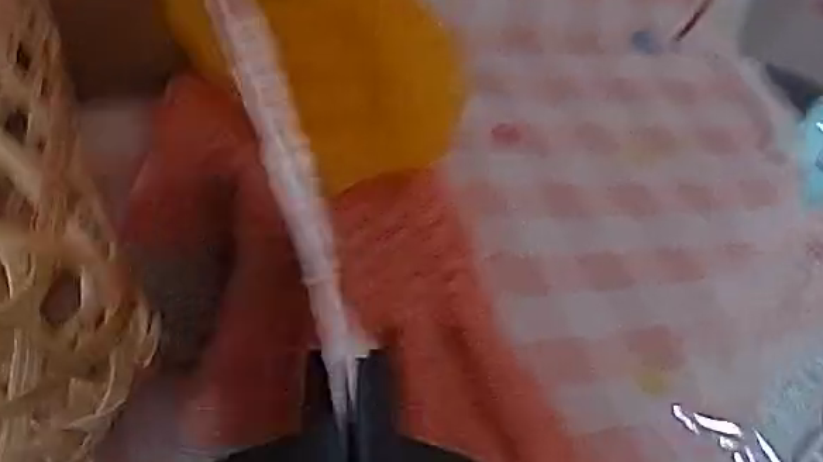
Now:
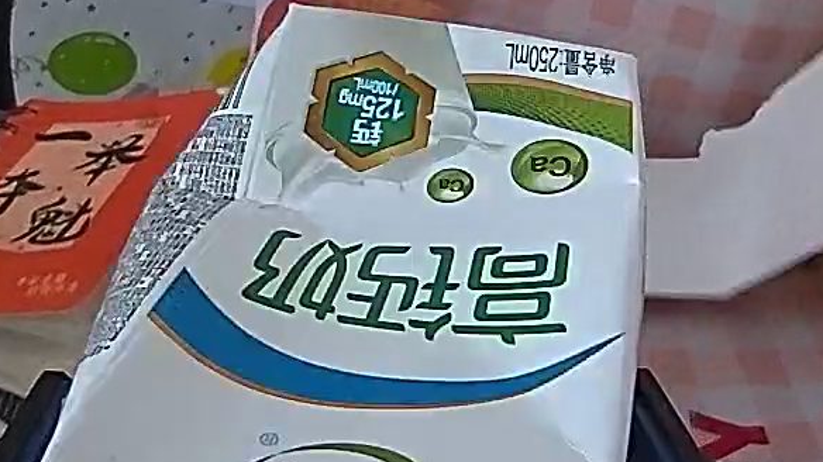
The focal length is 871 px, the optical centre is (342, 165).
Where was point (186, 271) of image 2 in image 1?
out of view
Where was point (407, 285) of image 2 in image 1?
out of view
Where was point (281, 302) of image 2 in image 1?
out of view
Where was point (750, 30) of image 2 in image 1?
out of view
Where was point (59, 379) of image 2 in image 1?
out of view
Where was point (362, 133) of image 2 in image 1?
out of view
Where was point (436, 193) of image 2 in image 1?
out of view
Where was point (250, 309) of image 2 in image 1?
out of view
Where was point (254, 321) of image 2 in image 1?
out of view
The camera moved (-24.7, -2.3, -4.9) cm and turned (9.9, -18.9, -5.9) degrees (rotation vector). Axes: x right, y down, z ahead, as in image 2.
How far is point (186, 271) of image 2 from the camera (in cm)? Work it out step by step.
In image 1: out of view, so can't triangulate
Estimated depth ~ 11.4 cm
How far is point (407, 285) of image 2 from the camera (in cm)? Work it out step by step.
In image 1: out of view, so can't triangulate
Estimated depth ~ 11.0 cm
